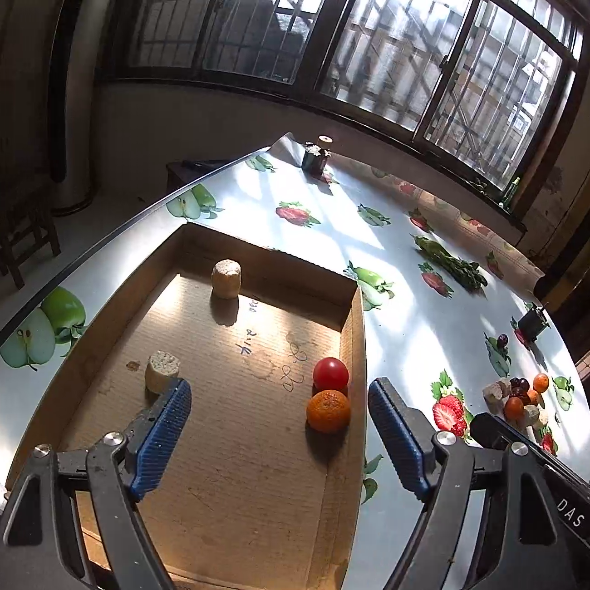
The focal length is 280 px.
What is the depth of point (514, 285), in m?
0.58
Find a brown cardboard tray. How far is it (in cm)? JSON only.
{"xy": [354, 327], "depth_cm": 25.7}
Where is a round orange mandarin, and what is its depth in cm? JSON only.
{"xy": [328, 411], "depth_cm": 18.8}
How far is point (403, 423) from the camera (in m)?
0.08
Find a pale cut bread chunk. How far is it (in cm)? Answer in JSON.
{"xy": [162, 370], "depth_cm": 17.4}
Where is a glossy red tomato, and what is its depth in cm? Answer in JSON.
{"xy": [330, 372], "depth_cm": 21.6}
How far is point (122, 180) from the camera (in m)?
1.51
